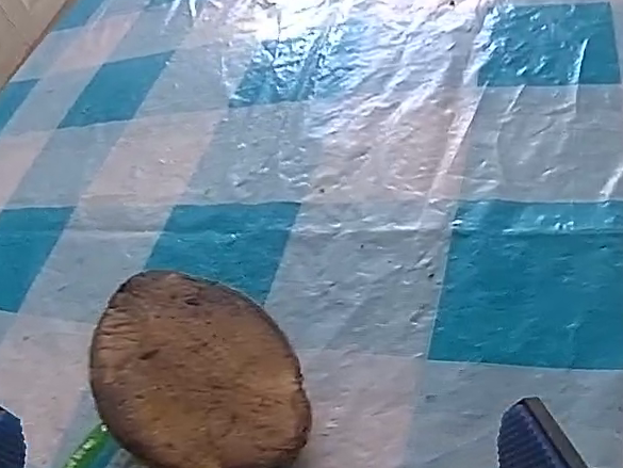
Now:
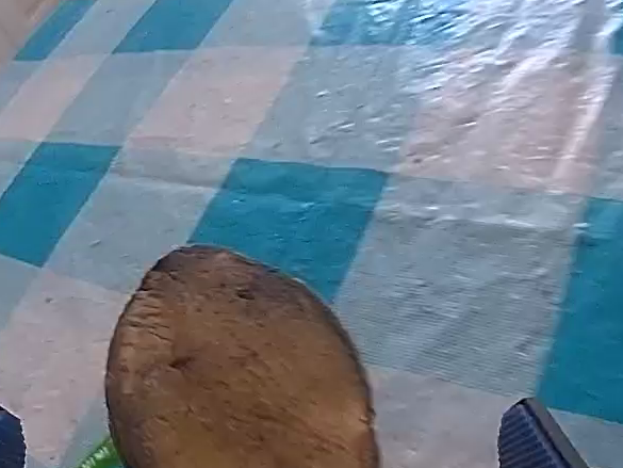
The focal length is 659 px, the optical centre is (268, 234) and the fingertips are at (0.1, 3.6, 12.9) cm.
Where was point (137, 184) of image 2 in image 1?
[93, 236]
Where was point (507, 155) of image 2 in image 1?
[394, 177]
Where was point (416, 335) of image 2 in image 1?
[332, 321]
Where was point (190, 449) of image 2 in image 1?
[163, 416]
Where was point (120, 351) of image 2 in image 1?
[99, 353]
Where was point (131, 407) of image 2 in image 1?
[113, 391]
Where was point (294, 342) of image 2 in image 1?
[235, 332]
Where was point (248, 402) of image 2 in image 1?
[204, 378]
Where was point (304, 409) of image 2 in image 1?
[247, 378]
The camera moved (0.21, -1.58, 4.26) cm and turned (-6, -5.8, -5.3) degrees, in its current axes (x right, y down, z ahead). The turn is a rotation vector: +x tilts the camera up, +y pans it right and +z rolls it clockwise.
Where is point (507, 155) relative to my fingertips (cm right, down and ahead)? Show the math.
Match in image 1: (394, 177)
Lens distortion: too large to triangulate
Estimated depth ≈ 17.3 cm
Right of the camera ≈ 6.6 cm
Down from the camera ≈ -2.2 cm
From the fingertips = (right, down, depth) - fingertips = (6.6, -2.2, 17.3) - (0.1, 3.6, 12.9) = (6.5, -5.8, 4.4) cm
Between the fingers? no
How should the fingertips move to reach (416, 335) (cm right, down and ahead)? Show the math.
Match in image 1: (332, 321)
Lens distortion: small
Corrected for the turn = (332, 321) rotated by (6, 5.8, 5.3) degrees = (394, 261)
Shift in y = 261 - 335 = -74 px
Pixels from centre = 261 - 234 = 27 px
Depth = (focal length × move down - pixels from centre × move ahead) / shift = (659 × (-1.58) - 27 × 4.26) / (-74) = (-1041.22 - 115.02) / (-74) = -1156.24 / (-74) = 15.6 cm
Right of the camera = (x - centre x) × depth / focal length = (416 - 268) × 15.6 / 659 = 3.5 cm
Down from the camera = (y - centre y) × depth / focal length = (335 - 234) × 15.6 / 659 = 2.4 cm
From the fingertips = (right, down, depth) - fingertips = (3.5, 2.4, 15.6) - (0.1, 3.6, 12.9) = (3.4, -1.2, 2.7) cm
Between the fingers? no
